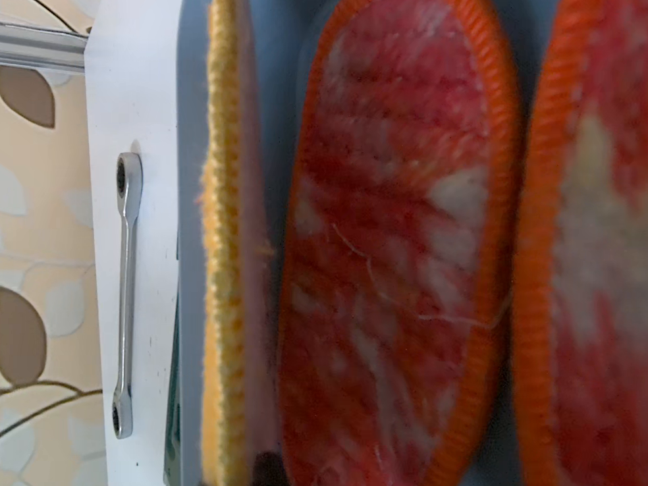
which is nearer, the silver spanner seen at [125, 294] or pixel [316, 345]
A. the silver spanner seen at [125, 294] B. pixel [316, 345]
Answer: B
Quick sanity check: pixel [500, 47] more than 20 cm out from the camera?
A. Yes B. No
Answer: B
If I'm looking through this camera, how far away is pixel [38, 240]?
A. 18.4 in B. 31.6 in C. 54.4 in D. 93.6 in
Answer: A
